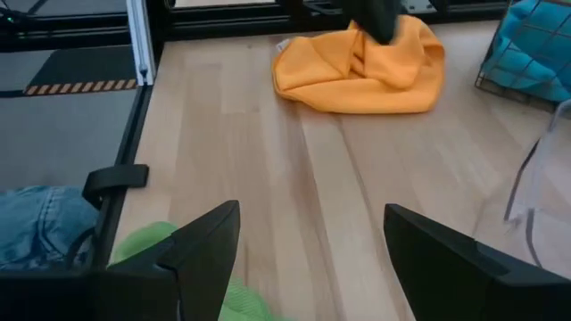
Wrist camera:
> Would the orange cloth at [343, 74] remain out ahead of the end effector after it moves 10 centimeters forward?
Yes
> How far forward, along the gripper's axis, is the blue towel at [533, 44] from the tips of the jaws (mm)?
Around 242 millimeters
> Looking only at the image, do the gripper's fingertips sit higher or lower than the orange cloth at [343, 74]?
Lower
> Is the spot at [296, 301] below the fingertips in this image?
Yes
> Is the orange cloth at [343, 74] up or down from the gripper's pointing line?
Up
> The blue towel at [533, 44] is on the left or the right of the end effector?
Right
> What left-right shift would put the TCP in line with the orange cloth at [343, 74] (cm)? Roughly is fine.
Right: 6 centimeters
